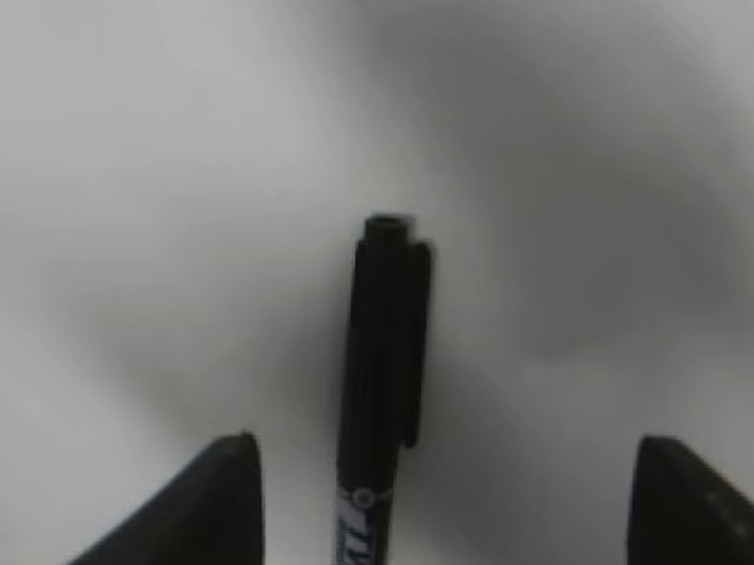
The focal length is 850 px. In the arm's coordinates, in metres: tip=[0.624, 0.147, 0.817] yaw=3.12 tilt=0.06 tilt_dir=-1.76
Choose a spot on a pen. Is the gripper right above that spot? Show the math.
Pen: pixel (394, 266)
Spot straight below the gripper: (440, 396)
Gap right in the image ~ -0.008 m
Gap up in the image ~ 0.028 m
Image right, in the arm's axes = (cos(yaw), sin(yaw)) = (cos(3.12), sin(3.12)) = (-1.000, 0.022)
Image up, in the arm's axes = (-sin(yaw), cos(yaw)) = (-0.022, -1.000)
Move = gap right * image right + gap up * image up = -0.008 * (-1.000, 0.022) + 0.028 * (-0.022, -1.000) = (0.007, -0.028) m
Goal = tip + move = (0.624, 0.147) + (0.007, -0.028) = (0.631, 0.119) m
Distance to move = sqrt(0.007**2 + (-0.028)**2) = 0.029 m
Lined up (within 0.02 m)? 0.029 >= 0.02, so no
